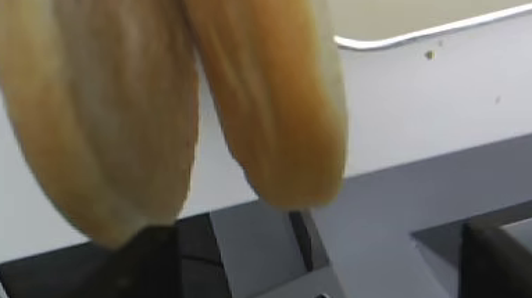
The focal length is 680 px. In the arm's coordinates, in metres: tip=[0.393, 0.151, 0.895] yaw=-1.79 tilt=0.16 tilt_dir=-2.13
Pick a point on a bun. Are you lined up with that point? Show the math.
Bun: at (88, 31)
Going straight down, the gripper lands at: (298, 184)
Offset right in the image ≈ -0.041 m
Offset up in the image ≈ 0.034 m
Image right, in the arm's axes = (cos(yaw), sin(yaw)) = (cos(-1.79), sin(-1.79)) = (-0.217, -0.976)
Image up, in the arm's axes = (-sin(yaw), cos(yaw)) = (0.976, -0.217)
Move = offset right × image right + offset up × image up = -0.041 × (-0.217, -0.976) + 0.034 × (0.976, -0.217) = (0.042, 0.033) m
Target = tip + move = (0.393, 0.151) + (0.042, 0.033) = (0.435, 0.184) m
Length of the move = √(0.042² + 0.033²) = 0.053 m
Lined up (within 0.02 m)? 0.053 ≥ 0.02, so no
